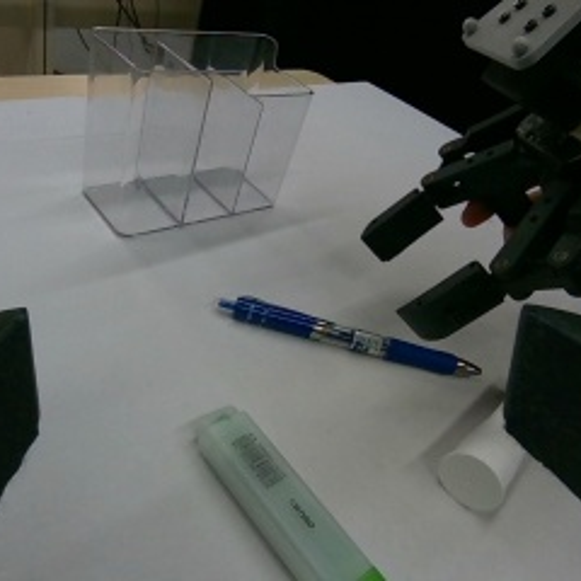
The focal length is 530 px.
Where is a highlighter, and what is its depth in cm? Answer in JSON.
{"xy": [311, 541], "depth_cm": 18.3}
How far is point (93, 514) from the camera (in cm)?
18.8
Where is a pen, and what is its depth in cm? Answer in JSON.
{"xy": [250, 308], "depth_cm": 28.2}
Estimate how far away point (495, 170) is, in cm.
25.8
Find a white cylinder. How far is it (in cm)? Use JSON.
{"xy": [478, 468], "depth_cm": 21.6}
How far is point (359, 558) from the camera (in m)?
0.18
